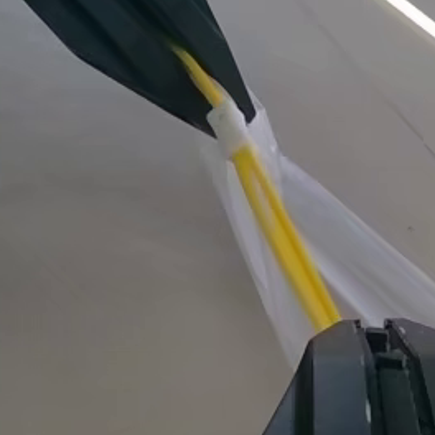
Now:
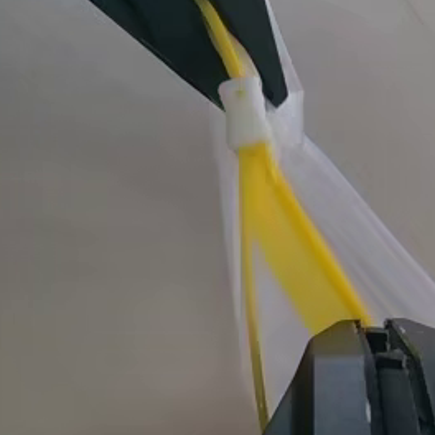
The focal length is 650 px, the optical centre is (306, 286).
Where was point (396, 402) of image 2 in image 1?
on the gripper
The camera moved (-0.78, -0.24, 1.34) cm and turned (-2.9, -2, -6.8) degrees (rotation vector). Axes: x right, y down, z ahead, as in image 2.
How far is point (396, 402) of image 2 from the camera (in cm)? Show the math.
In image 1: it moves with the camera, so can't triangulate
Depth ~ 7.2 cm
